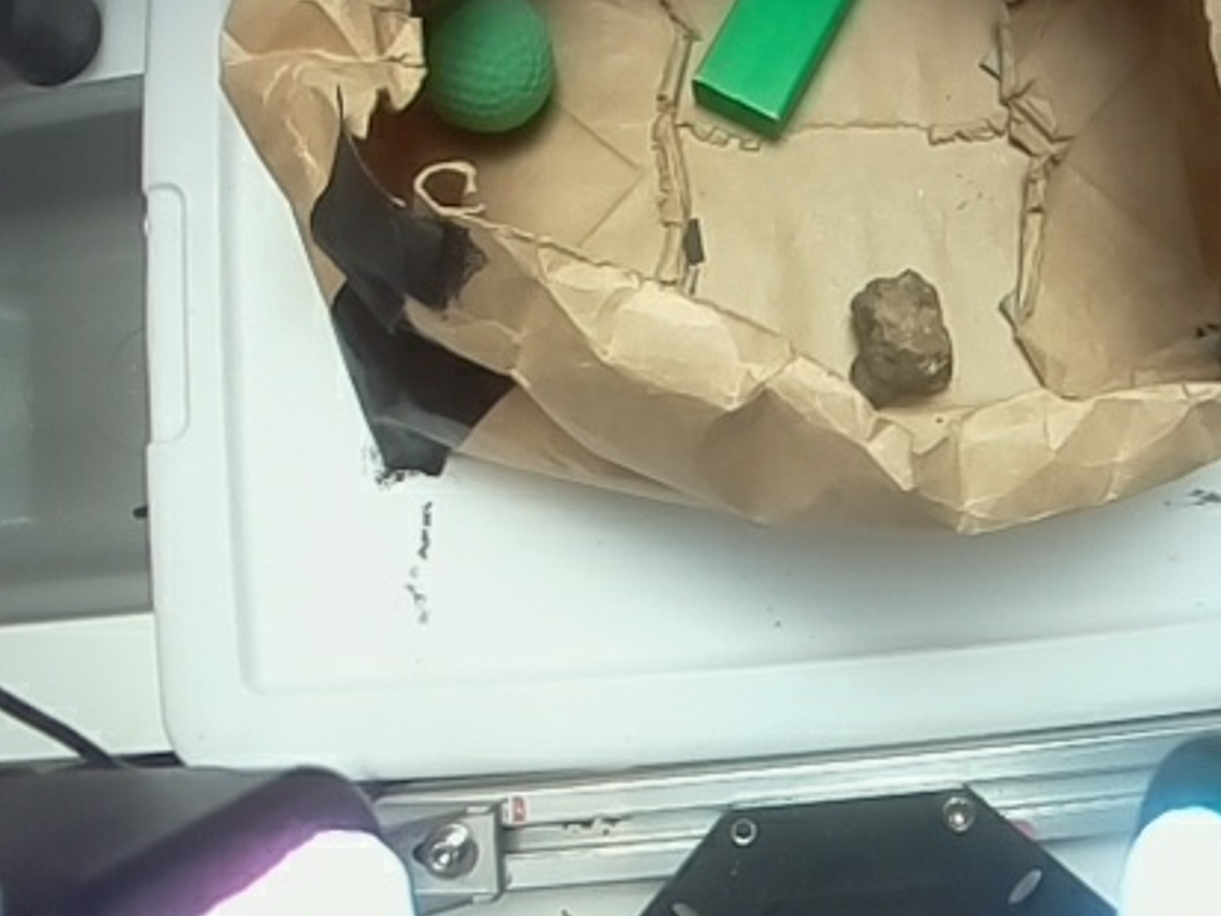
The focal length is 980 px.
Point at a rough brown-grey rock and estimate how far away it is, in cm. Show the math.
Location: (900, 335)
Edges: (852, 338), (950, 338)
Span in the image = 950 - 852 = 98 px
Physical span: about 2.8 cm
Depth = focal length * physical span / span in the image = 980 * 2.8 / 98 = 28.0 cm
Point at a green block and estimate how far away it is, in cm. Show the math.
Location: (779, 25)
Edges: (736, 3), (824, 51)
Span in the image = sqrt((824 - 736)^2 + (51 - 3)^2) = 100 px
Physical span: about 3.1 cm
Depth = focal length * physical span / span in the image = 980 * 3.1 / 100 = 30.4 cm
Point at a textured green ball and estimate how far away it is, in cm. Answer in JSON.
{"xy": [489, 60], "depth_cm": 27.6}
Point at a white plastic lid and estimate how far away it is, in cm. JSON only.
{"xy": [817, 621], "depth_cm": 28.9}
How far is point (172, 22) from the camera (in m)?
0.311
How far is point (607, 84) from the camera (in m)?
0.308
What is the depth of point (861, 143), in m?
0.305
